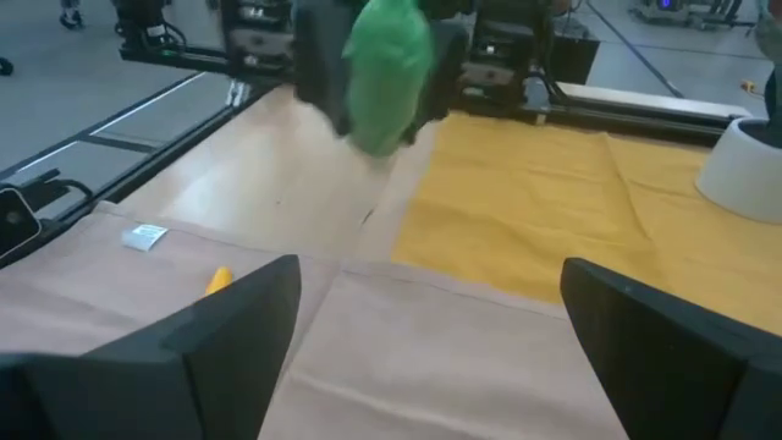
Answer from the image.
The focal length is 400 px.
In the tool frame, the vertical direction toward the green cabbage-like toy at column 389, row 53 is up.
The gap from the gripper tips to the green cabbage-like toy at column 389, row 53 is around 8.4 centimetres.
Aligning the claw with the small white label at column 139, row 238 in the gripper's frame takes 21.7 centimetres to the left and 7.5 centimetres down.
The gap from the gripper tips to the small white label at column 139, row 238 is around 30.7 centimetres.
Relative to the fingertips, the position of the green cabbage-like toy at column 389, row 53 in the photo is higher.
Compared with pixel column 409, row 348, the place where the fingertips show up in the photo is higher.
